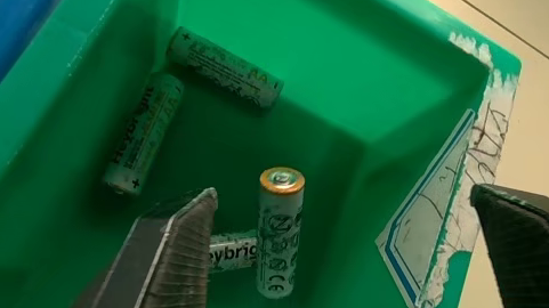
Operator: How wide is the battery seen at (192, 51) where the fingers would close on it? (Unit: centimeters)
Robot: About 1.5 centimeters.
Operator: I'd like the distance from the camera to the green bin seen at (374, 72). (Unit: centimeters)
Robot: About 17.1 centimeters.
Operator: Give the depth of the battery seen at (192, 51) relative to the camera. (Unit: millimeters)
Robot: About 188 millimeters.
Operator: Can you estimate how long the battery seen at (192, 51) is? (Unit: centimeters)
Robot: About 5.0 centimeters.
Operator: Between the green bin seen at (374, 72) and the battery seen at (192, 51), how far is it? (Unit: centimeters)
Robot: About 7.5 centimeters.
